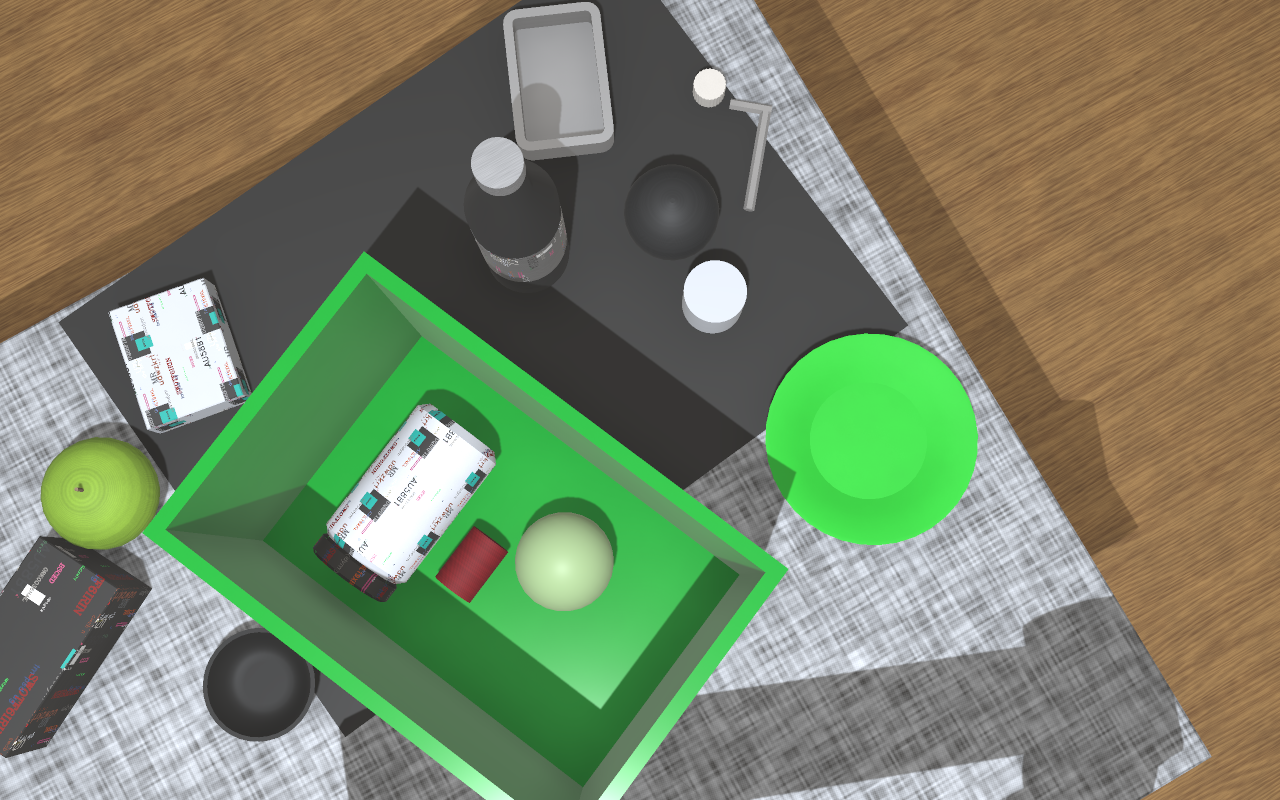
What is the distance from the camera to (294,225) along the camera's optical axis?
108.0 cm

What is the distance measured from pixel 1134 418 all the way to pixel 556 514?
44.76 inches

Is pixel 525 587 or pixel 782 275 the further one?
pixel 782 275

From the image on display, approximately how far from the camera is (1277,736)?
1.864 meters

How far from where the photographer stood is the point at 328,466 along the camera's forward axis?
3.465 feet

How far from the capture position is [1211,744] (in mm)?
1863

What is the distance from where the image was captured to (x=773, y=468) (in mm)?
1040

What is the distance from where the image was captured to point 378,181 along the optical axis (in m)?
1.084

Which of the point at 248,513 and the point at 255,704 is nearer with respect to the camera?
the point at 248,513

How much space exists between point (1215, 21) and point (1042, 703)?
50.00 inches

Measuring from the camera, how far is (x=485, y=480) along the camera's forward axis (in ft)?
3.461

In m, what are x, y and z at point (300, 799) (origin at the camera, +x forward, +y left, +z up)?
(1.032, 0.234, -0.275)

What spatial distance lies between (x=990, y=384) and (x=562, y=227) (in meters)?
1.062

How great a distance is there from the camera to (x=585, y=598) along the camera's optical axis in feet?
3.266

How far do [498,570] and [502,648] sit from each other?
0.054 meters

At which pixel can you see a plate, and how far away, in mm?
[871, 439], 1057 mm

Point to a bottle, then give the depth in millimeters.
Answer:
(515, 217), 905 millimeters

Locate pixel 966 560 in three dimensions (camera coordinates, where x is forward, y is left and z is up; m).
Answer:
(1.052, -0.229, -0.113)
